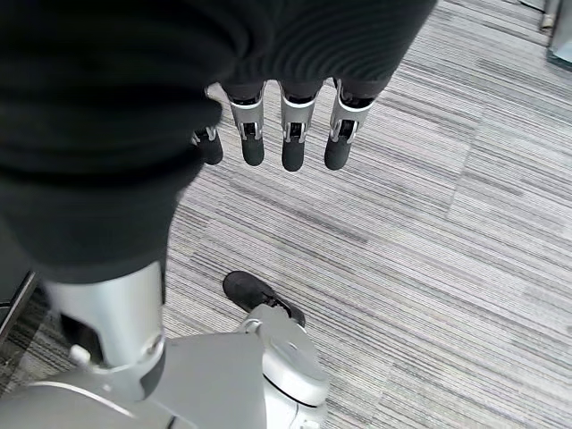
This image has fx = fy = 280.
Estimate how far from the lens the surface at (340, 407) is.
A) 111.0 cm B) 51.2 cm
B
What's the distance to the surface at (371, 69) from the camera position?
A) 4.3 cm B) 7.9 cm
B
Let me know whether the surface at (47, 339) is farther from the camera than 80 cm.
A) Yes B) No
B
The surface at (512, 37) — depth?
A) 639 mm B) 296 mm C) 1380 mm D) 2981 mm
A
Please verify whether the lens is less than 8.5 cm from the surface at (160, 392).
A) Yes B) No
B
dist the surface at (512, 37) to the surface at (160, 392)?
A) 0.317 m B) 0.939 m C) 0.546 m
B
